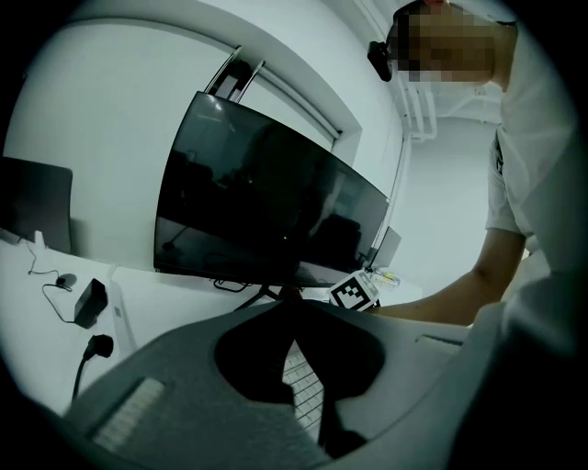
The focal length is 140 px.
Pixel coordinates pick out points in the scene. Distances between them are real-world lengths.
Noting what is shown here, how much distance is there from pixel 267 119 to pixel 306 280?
0.412 m

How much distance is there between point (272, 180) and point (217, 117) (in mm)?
163

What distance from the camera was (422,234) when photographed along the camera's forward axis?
4.640 feet

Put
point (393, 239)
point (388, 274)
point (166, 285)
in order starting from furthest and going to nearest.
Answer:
1. point (393, 239)
2. point (388, 274)
3. point (166, 285)

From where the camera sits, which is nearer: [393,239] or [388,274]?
[388,274]

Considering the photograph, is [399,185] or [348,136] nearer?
[348,136]

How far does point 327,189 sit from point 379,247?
3.018ft

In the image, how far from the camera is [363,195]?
383 millimetres

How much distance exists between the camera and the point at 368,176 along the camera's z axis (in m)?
0.999

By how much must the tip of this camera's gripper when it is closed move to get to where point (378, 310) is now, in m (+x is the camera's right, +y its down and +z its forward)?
(0.148, 0.090, 0.099)

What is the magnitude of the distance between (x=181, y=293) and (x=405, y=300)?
1.277 meters

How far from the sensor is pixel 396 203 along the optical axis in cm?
151.3

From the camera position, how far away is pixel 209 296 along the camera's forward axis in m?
0.351

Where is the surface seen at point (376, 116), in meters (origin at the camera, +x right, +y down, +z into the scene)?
(0.704, -0.977, 0.853)

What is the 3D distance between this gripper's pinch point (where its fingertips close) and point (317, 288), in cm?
56.8

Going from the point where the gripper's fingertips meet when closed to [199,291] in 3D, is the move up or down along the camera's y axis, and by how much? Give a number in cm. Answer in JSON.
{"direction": "down", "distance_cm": 12.3}

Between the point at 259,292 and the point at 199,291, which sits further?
the point at 259,292

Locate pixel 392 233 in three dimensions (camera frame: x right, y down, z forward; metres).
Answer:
(0.879, 0.012, 1.061)

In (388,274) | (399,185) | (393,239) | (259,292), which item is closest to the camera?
(259,292)

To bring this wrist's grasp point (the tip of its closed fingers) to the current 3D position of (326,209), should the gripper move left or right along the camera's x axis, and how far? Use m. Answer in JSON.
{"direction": "right", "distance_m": 0.079}

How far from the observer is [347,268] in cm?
45.7

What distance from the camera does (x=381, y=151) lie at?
3.509 ft

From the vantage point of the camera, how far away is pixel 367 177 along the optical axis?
98.4 centimetres

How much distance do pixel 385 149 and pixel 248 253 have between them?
158.4 centimetres

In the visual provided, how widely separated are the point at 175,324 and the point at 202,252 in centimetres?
17.8

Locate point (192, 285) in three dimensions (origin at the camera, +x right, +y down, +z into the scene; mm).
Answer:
(-305, 165, 356)

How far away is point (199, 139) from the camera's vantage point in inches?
7.68
